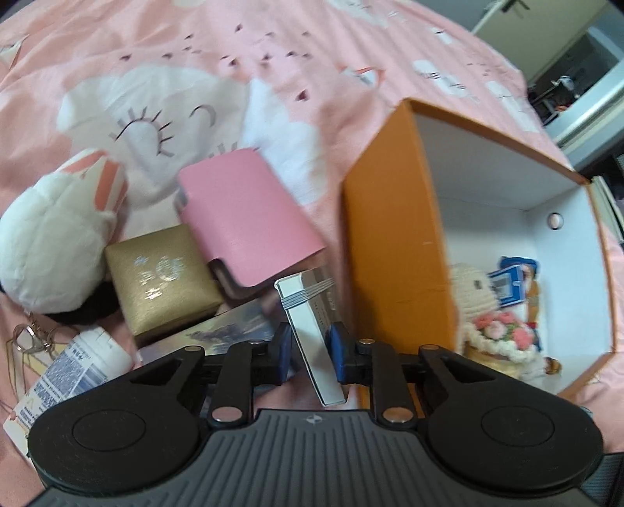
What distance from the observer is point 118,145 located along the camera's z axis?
7.14 inches

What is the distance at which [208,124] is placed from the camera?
0.716 ft

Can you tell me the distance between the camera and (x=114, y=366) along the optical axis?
0.139 m

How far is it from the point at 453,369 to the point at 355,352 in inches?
1.57

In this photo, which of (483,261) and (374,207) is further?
(483,261)

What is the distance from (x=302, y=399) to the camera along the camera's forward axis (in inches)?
7.40

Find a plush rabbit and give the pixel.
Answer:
[59, 234]

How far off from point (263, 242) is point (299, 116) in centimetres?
11.8

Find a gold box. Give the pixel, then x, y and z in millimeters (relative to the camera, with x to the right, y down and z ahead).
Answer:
(162, 277), at (-87, 10, 153)

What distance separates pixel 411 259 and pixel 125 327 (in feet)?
0.605

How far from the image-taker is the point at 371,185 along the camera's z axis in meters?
0.201

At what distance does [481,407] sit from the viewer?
56 mm

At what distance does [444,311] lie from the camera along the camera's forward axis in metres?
0.129

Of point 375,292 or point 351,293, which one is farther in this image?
point 351,293

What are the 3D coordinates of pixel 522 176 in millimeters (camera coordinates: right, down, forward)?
(219, -88, 238)

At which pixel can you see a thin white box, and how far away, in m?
(312,335), 0.137 m

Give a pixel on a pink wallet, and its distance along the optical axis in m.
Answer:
(250, 215), 0.198 m

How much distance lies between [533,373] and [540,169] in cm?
20.3

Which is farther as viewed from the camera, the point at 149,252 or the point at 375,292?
the point at 375,292

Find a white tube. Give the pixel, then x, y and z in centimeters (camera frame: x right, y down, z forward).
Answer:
(74, 371), at (-14.4, 6.7, 12.2)

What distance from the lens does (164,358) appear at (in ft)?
0.275

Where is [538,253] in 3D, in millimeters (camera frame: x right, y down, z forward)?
(318, -10, 322)
